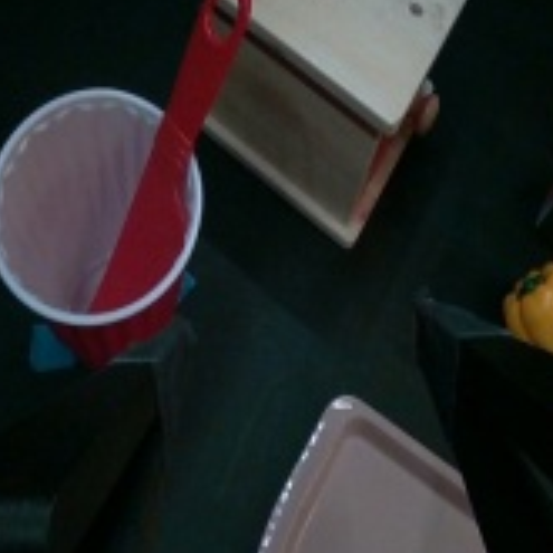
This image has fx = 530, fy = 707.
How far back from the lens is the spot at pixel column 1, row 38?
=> approximately 41.2 cm
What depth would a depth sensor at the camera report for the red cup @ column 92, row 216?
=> approximately 31.4 cm
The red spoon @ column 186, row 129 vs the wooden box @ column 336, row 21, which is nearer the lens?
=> the red spoon
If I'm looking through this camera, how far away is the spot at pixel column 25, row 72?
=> approximately 40.3 cm
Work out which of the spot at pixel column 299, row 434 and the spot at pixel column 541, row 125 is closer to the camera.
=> the spot at pixel column 299, row 434
